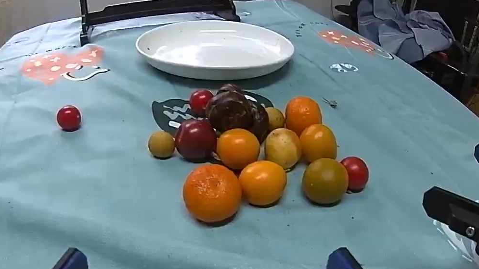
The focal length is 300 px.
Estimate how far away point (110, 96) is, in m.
0.37
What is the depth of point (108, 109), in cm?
34.8
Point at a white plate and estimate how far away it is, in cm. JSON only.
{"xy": [201, 50], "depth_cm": 48.8}
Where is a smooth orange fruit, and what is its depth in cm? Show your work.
Location: (212, 189)
Edge pixels: (182, 193), (241, 193)
Apparent size = 241 − 182 = 59 px
Physical size ≈ 4.3 cm
Distance from the camera = focal length × physical size ÷ apparent size = 300 × 4.3 ÷ 59 = 21.9 cm
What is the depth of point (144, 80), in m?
0.40
